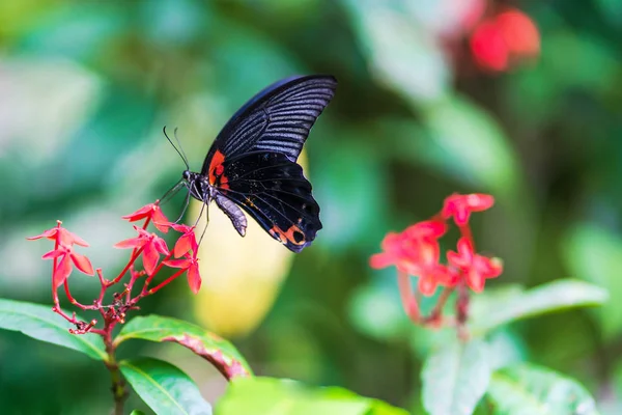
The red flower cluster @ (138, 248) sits 40.5 centimetres from the camera.
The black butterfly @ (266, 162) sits 45.8 centimetres from the camera.
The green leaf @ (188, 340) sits 39.5 centimetres from the camera.
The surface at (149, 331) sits 40.4 centimetres from the camera.
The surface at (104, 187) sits 68.1 centimetres from the camera.
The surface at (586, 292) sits 46.4 centimetres from the camera.
